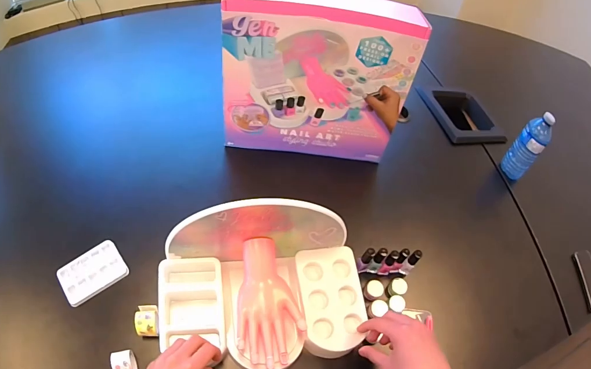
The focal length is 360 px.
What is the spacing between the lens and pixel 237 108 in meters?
0.607

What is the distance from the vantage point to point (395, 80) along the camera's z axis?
553 mm

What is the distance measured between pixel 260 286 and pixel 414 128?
551 mm

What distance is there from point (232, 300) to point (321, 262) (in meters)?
0.141

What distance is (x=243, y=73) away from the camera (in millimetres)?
546

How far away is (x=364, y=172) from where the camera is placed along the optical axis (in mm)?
721

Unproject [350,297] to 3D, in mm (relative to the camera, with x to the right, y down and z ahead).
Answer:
(81, 159, 488)

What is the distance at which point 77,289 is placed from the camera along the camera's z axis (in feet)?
1.512

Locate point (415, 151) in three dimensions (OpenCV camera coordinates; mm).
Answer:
(268, -75, 765)

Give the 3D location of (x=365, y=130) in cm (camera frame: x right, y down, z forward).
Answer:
(12.9, -9.8, 63.9)

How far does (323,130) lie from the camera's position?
64.6 cm

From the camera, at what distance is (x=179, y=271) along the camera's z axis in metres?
0.481

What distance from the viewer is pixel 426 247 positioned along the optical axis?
607 mm

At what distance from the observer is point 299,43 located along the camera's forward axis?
50.8cm

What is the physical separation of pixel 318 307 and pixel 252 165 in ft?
1.082

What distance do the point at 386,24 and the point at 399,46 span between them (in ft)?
0.147
